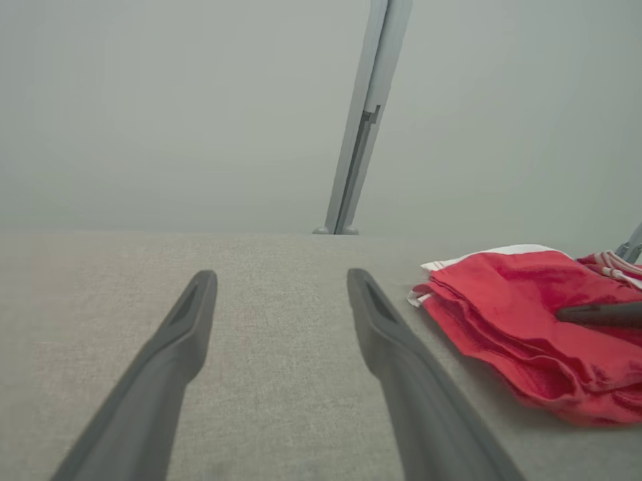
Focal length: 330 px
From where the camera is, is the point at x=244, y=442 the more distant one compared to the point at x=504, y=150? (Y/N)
N

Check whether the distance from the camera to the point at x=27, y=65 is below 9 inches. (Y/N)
N

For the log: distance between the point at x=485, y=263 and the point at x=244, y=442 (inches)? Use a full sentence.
A straight line from the point at x=485, y=263 to the point at x=244, y=442 would be 9.3 inches long.

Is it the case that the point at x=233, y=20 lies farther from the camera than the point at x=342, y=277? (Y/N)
Y

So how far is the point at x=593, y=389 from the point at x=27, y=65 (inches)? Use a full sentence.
The real-world distance between the point at x=593, y=389 and the point at x=27, y=65 is approximately 28.0 inches.

